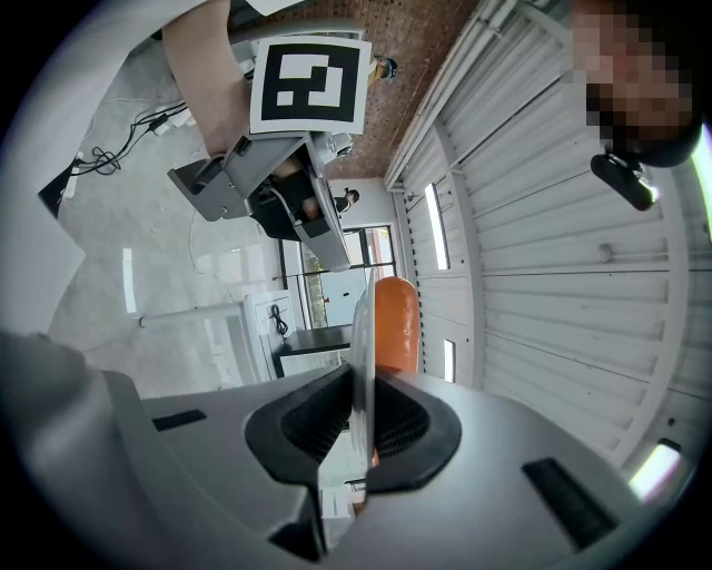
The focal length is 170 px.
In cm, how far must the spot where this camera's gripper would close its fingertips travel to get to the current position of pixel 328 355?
90.6

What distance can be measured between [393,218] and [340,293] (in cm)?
210.3

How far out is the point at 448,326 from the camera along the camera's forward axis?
2.658 metres

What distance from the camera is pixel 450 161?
1767mm

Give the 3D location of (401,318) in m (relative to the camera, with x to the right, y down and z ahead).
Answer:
(0.033, 0.027, 0.124)

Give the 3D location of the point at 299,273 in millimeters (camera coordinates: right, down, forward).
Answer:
(-1173, -202, 3322)

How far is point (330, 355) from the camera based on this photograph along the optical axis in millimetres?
920

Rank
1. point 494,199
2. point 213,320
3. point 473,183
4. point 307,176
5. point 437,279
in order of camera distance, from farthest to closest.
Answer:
point 437,279 > point 473,183 > point 494,199 > point 213,320 > point 307,176

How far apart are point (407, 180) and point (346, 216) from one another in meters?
1.563

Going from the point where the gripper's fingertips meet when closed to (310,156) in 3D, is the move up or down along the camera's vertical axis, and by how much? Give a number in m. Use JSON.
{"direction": "up", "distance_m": 0.139}

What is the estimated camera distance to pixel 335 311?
10.927 ft

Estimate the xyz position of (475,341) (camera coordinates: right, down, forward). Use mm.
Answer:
(1512, 742, 1827)

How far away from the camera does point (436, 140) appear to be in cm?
182.7

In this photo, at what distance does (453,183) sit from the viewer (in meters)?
1.778

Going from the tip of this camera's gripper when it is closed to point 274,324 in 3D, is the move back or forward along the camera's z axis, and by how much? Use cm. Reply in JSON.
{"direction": "forward", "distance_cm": 69.8}

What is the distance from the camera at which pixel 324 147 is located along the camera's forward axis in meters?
0.103

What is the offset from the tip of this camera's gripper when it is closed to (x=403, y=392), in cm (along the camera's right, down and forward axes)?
(3.1, 0.4, -3.0)

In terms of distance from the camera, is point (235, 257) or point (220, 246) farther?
point (235, 257)

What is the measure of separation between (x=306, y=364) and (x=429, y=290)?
2893 millimetres

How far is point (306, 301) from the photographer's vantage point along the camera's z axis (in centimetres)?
338.1

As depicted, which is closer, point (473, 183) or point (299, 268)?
point (473, 183)

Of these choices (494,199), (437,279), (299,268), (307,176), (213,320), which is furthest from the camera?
(299,268)

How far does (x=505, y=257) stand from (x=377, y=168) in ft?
10.281

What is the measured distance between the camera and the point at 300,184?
4.69 inches

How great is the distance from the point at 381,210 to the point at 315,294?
2.390 m

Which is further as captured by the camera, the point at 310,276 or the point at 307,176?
the point at 310,276

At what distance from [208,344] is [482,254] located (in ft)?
8.760
